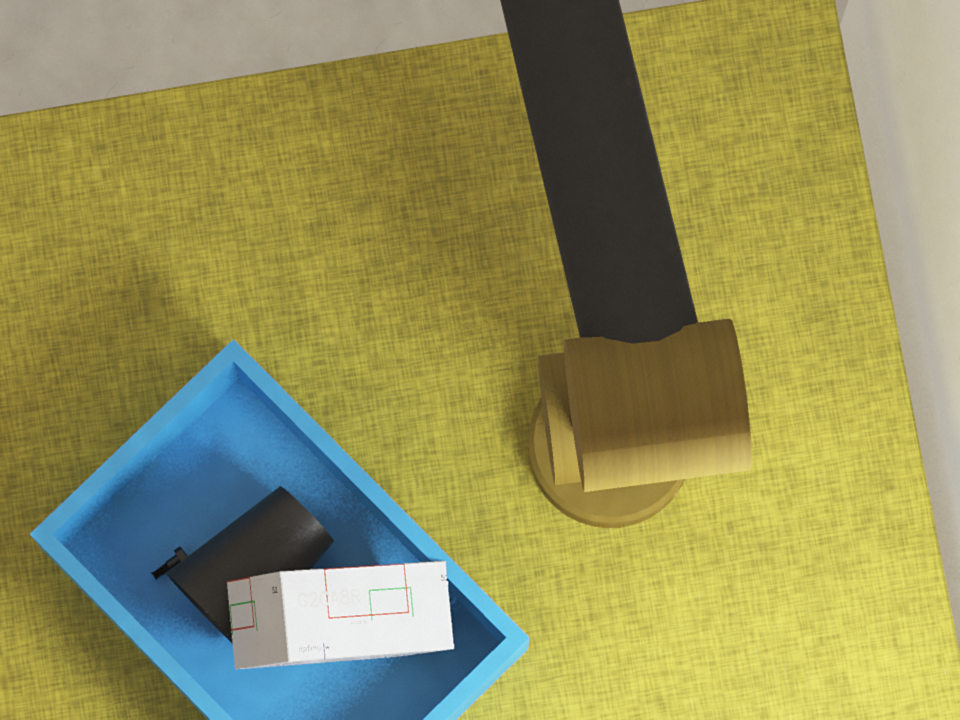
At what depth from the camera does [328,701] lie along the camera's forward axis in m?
3.02

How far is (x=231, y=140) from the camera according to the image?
3098mm

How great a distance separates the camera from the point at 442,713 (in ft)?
9.67

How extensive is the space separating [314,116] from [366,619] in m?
0.40

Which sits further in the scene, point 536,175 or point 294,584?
point 536,175

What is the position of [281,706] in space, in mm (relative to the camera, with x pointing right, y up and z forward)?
(-143, -249, 3021)

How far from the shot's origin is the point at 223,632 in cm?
302.4

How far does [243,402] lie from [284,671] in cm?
19.9

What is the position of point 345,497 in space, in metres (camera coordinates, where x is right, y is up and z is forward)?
(-0.098, -0.100, 3.048)

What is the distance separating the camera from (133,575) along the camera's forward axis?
3.04 metres

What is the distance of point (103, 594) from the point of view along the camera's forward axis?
2.96 m

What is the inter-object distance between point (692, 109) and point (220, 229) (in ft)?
1.18

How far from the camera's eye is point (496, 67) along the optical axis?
3108 millimetres

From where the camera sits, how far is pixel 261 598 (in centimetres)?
291.5

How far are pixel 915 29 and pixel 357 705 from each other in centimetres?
62.6
